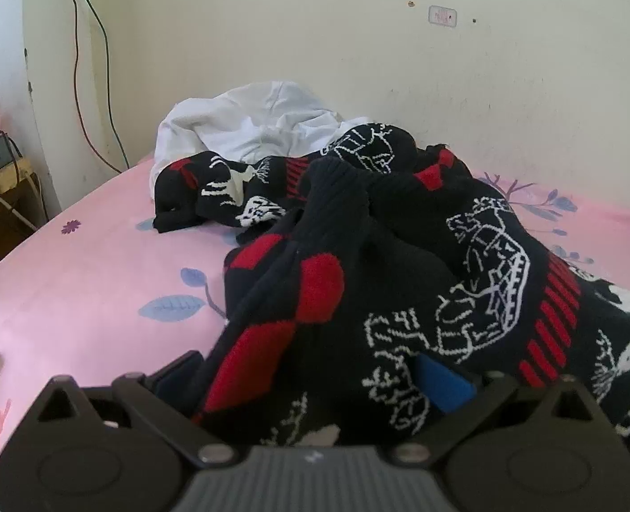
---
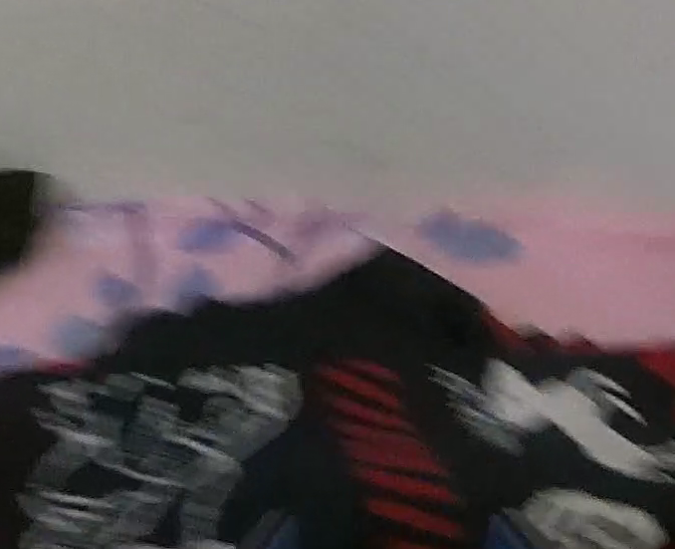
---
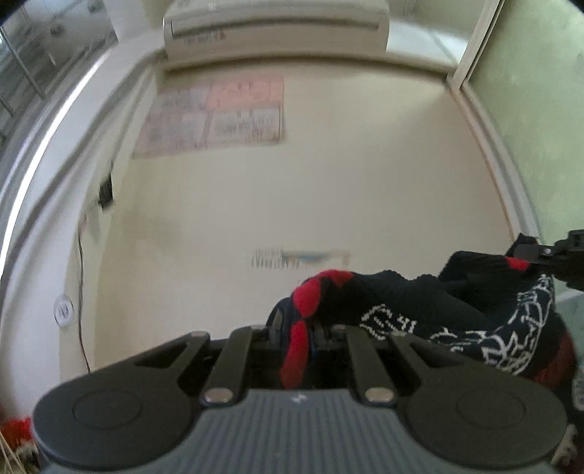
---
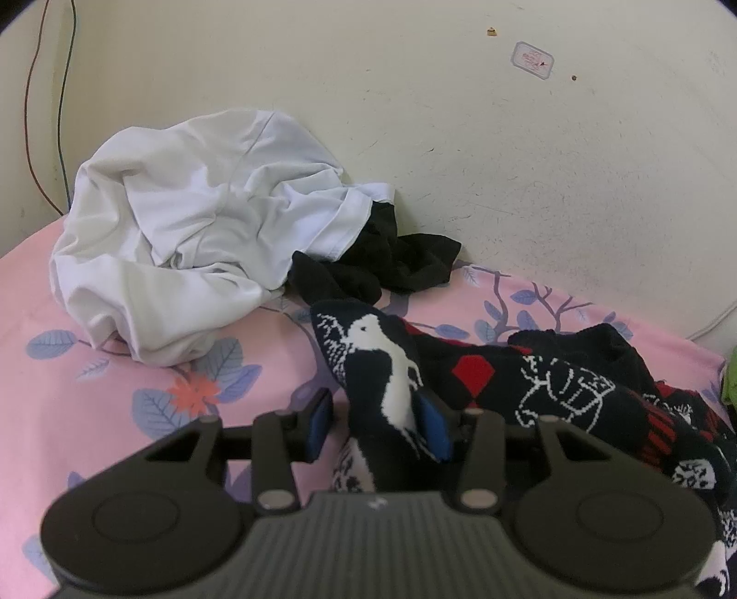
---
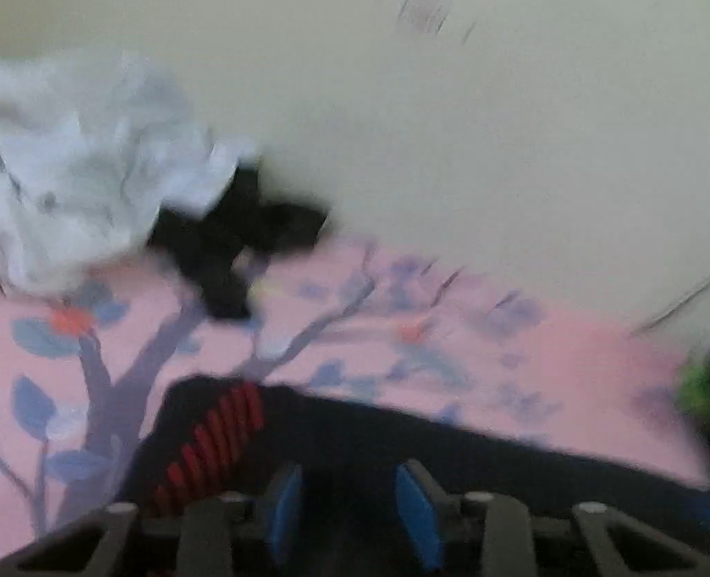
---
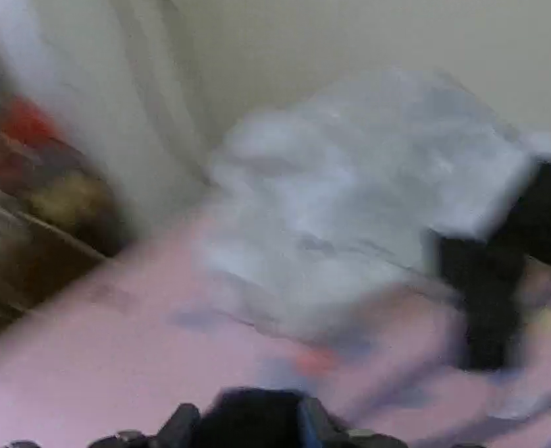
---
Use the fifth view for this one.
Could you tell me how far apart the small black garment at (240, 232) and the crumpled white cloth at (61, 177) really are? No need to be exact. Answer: Just about 0.13m.
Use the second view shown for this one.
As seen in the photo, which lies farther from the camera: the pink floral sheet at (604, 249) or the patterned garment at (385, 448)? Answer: The pink floral sheet, by depth.
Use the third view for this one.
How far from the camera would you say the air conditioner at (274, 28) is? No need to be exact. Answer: The depth is 0.83m.
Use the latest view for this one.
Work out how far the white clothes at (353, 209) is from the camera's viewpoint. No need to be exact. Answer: 0.31m, roughly.
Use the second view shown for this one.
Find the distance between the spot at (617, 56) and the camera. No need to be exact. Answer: About 0.33m.
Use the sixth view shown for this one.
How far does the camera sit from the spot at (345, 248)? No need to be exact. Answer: Roughly 0.29m.
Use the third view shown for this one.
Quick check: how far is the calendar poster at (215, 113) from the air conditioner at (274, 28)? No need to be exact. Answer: About 0.45m.
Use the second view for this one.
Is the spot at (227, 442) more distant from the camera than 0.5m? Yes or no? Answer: No
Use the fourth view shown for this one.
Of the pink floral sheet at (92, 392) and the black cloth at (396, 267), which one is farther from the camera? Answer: The black cloth, it's more distant.
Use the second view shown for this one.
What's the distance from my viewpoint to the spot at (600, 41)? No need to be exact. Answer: 0.33m.
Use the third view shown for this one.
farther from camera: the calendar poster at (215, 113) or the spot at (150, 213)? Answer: The calendar poster at (215, 113), I'd say.
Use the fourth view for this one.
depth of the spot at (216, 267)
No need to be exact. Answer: 0.18m, roughly.
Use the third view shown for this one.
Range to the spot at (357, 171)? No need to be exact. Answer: Roughly 0.78m.
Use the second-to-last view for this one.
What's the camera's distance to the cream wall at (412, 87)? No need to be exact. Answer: That's 0.39m.
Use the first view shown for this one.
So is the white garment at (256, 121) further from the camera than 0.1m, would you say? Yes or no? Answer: Yes
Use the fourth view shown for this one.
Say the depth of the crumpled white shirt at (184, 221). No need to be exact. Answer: Maybe 0.18m.
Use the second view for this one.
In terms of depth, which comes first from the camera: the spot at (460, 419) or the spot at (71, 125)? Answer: The spot at (460, 419) is the nearer one.
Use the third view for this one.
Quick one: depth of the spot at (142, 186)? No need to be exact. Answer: The depth is 0.79m.
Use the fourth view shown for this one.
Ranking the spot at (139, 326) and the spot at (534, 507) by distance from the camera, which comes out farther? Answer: The spot at (139, 326) is further away.
